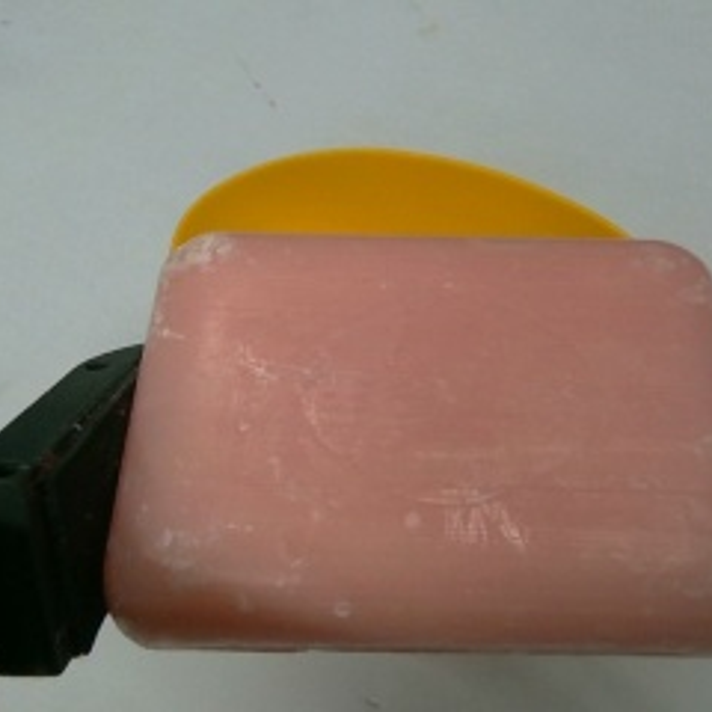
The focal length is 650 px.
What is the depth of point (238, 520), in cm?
6.7
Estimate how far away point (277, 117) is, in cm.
25.0
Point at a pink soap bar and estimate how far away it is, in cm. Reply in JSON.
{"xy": [446, 467], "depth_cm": 6.9}
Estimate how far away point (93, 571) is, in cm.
7.2
